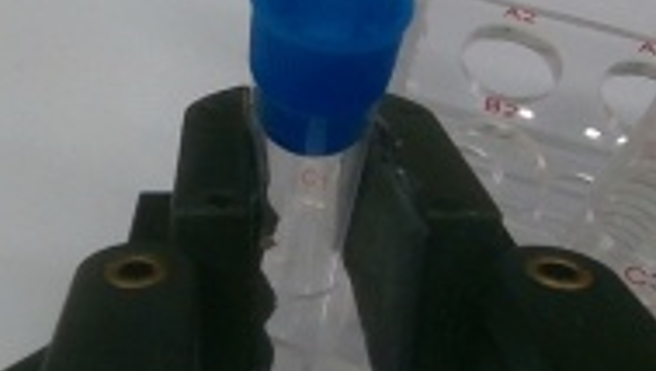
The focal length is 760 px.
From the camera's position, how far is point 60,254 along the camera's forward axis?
0.599 feet

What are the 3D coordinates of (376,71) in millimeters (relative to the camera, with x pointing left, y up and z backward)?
(-4, 10, -67)

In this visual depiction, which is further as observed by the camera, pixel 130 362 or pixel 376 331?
pixel 376 331

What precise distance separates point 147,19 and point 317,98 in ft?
0.577

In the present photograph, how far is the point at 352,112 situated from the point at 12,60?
175 mm

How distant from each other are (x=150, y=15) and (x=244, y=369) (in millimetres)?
172

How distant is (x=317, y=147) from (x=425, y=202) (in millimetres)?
12

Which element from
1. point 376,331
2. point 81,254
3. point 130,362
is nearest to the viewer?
point 130,362

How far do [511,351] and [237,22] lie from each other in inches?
7.12

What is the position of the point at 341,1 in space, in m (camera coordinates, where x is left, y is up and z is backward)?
(-0.001, 0.016, -0.066)

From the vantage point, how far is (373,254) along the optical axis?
0.090 m

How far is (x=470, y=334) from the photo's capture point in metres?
0.082

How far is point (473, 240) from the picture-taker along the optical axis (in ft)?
0.254

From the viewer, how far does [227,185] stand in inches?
3.07

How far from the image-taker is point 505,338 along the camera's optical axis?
72 mm

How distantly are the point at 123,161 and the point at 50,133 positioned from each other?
0.077 feet

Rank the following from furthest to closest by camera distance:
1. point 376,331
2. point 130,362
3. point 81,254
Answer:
point 81,254 → point 376,331 → point 130,362

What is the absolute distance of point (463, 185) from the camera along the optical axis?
83mm

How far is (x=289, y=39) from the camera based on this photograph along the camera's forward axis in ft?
0.208

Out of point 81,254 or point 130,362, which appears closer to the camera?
point 130,362

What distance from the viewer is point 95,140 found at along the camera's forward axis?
0.202 m

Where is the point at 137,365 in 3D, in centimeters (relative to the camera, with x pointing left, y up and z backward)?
(1.5, -1.4, -5.9)
